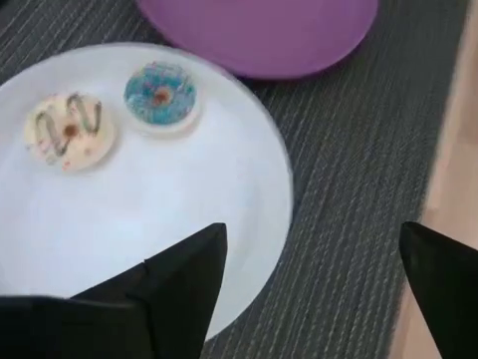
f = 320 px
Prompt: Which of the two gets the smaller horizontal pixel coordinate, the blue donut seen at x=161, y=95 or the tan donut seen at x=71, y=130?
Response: the tan donut

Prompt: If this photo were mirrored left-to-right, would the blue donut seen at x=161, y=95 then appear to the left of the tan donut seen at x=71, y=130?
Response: yes

